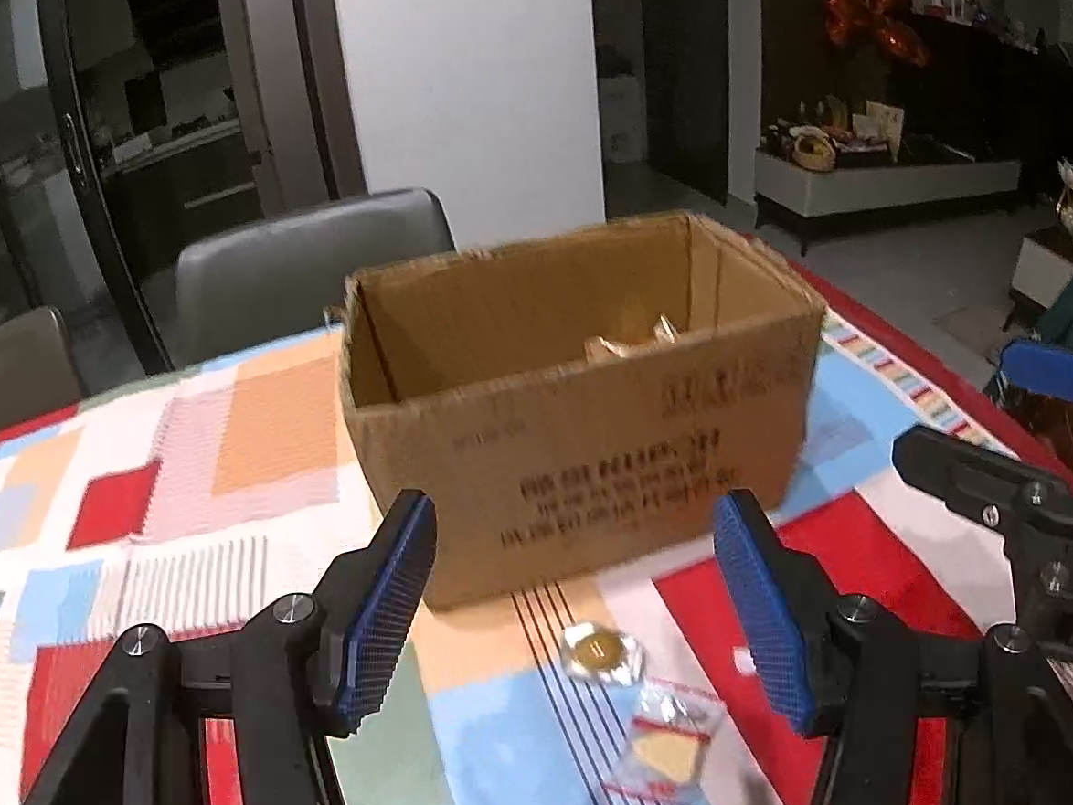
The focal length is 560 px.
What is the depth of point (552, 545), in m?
0.28
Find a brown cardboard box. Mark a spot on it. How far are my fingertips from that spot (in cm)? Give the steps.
Where the fingertips would meet: pixel (573, 503), depth ~ 13.1 cm
Brown cardboard box: pixel (553, 462), depth ~ 25.0 cm
Ahead = object depth - fingertip depth = 25.0 - 13.1 = 11.9 cm
Right of the fingertips ~ -0.9 cm
Down from the fingertips ~ 1.3 cm
Straight-line distance = sqrt(ahead**2 + right**2 + down**2) = sqrt(11.9**2 + (-0.9)**2 + 1.3**2) = 12.0 cm
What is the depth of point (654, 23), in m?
2.89
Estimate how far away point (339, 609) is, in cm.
7.6
